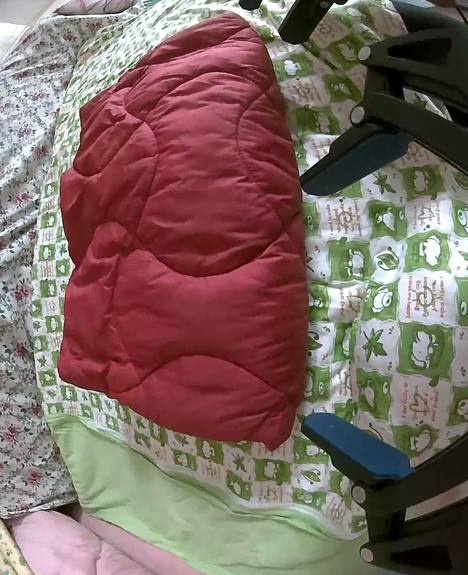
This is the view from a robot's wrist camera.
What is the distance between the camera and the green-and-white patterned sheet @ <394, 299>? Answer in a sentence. That's 176 mm.
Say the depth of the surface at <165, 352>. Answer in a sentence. I'd estimate 204 mm.
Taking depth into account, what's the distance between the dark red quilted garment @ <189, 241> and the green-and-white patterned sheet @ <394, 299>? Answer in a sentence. I get 167 mm.
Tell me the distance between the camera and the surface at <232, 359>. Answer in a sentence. I'd estimate 182 mm.
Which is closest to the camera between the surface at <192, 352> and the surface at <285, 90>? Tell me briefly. The surface at <192, 352>, by the look of it.
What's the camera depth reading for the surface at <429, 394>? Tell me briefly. Maybe 132 mm.
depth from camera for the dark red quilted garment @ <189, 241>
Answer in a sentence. The depth is 190 mm.
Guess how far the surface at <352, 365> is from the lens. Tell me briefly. 209 mm from the camera.
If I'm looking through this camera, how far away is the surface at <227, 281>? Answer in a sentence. It's roughly 183 mm from the lens.
